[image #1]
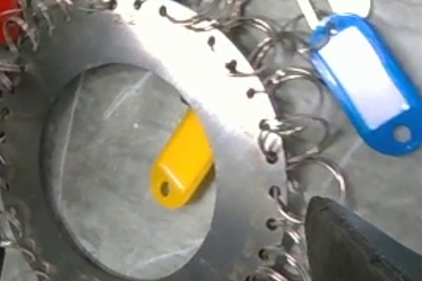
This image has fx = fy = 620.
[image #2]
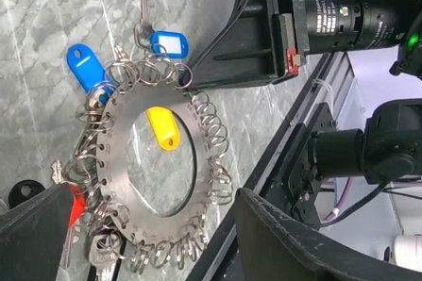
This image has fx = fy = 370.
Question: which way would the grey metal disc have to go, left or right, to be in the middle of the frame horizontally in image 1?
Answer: right

